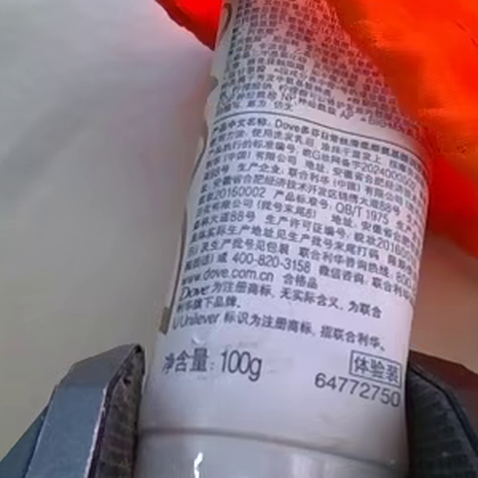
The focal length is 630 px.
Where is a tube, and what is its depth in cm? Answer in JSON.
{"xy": [273, 419], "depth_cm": 7.5}
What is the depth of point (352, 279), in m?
0.084
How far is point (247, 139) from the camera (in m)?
0.095
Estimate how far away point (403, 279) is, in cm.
8.9
